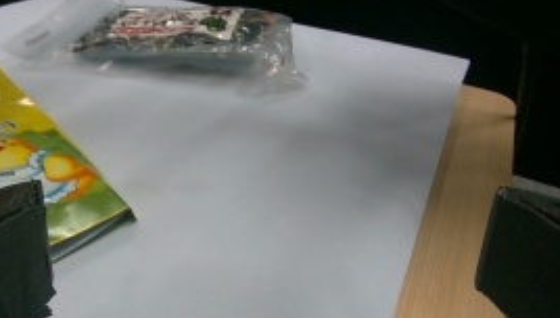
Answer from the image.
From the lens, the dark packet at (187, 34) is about 39.2 cm away.
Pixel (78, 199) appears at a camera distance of 21.5 cm.
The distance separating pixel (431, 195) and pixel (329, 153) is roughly 7.2 cm.
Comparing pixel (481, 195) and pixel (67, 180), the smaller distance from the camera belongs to pixel (67, 180).
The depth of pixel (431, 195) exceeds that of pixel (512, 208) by 22.7 cm.
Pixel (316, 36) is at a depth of 53.1 cm.
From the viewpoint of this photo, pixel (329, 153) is 31.8 cm away.
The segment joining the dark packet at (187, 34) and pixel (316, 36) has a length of 18.6 cm.
